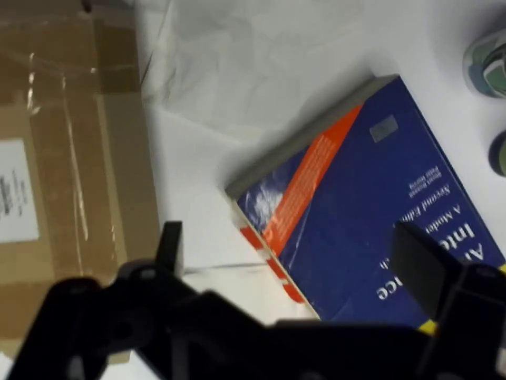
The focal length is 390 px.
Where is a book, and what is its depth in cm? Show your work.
Position in the image: (359, 174)
Opposite edges: (288, 277), (454, 172)
Apparent size = √((454 - 288)² + (277 - 172)²) = 196 px
Actual size ≈ 17.9 cm
Depth = focal length × actual size / apparent size = 390 × 17.9 / 196 = 35.6 cm
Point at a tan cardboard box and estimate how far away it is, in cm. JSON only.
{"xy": [35, 59], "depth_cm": 27.9}
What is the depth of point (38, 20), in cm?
27.4
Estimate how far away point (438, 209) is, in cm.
35.7
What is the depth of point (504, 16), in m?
0.371
